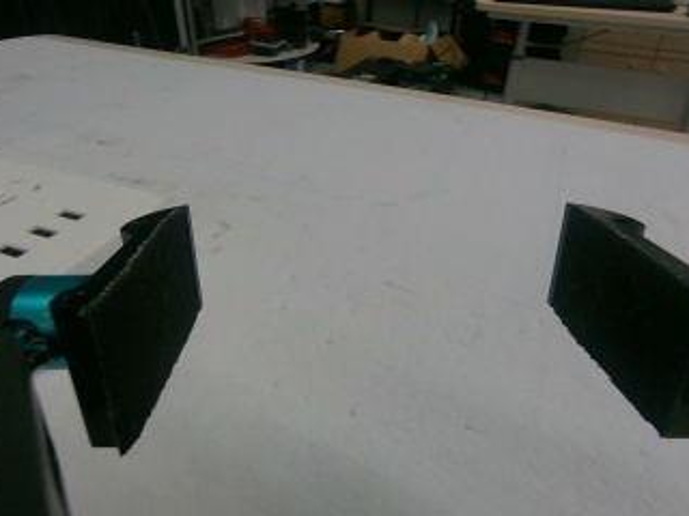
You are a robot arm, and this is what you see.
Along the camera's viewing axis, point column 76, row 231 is eighteen centimetres out.
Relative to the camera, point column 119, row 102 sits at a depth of forty centimetres.
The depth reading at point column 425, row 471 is fourteen centimetres.
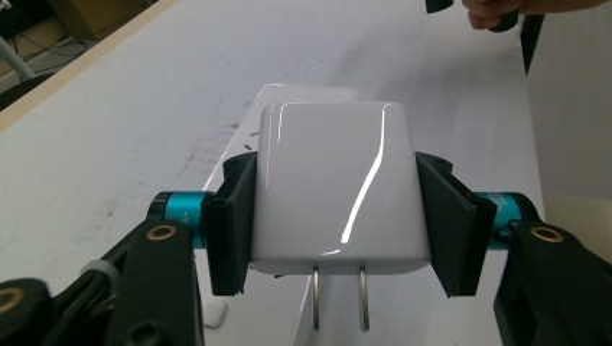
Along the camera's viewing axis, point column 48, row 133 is thirty-three centimetres out.
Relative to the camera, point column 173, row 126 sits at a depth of thirty centimetres.
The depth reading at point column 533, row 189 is twenty-one centimetres.
